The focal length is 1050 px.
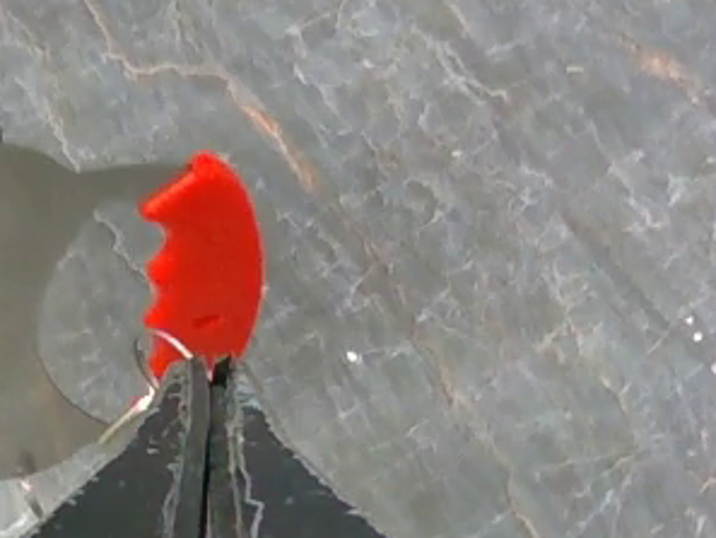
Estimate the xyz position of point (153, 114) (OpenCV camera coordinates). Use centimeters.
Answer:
(-9.3, -6.9, 46.1)

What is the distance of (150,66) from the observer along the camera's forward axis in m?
0.475

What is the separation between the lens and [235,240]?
23.2 cm

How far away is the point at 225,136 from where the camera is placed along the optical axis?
457 mm

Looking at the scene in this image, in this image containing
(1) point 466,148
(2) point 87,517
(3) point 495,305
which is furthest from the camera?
(1) point 466,148

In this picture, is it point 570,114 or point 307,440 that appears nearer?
point 307,440

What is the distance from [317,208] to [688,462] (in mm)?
172

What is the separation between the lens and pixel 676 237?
0.441 metres

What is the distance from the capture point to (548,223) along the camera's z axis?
442 millimetres

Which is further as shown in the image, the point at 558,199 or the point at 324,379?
the point at 558,199

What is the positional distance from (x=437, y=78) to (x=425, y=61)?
0.035 feet

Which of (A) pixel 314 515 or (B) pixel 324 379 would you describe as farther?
(B) pixel 324 379

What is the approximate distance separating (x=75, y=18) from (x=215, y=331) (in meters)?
0.289

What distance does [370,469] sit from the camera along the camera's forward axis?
1.263ft

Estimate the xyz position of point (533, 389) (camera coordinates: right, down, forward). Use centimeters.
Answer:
(6.5, 4.5, 40.4)

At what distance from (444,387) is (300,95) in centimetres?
15.2

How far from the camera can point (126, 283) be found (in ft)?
1.370

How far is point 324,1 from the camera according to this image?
0.499 metres

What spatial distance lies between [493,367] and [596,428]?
0.043m

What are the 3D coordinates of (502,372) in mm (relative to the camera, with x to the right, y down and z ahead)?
(53, 39, 407)

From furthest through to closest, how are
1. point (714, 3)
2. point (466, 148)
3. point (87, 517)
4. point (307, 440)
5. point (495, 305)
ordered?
point (714, 3) → point (466, 148) → point (495, 305) → point (307, 440) → point (87, 517)

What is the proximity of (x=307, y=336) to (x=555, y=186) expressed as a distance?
12.5 cm

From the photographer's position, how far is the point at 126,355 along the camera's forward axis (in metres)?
0.402
